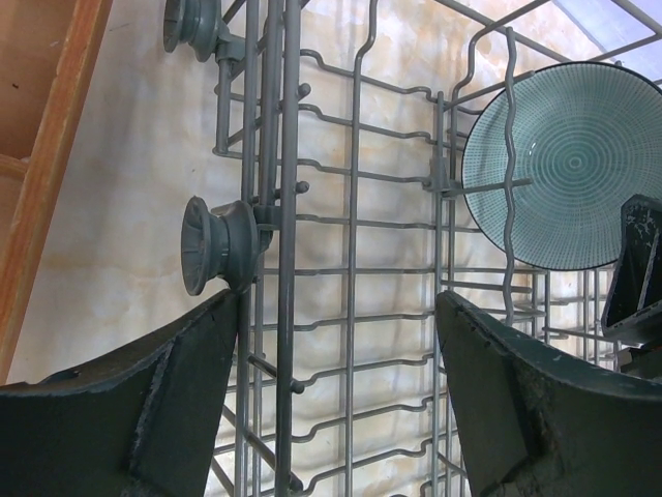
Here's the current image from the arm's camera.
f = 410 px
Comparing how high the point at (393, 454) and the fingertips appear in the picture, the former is lower.
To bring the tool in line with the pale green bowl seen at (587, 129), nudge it right.
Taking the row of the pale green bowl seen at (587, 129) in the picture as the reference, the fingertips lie below it.
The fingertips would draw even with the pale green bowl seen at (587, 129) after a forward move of 12.4 cm.
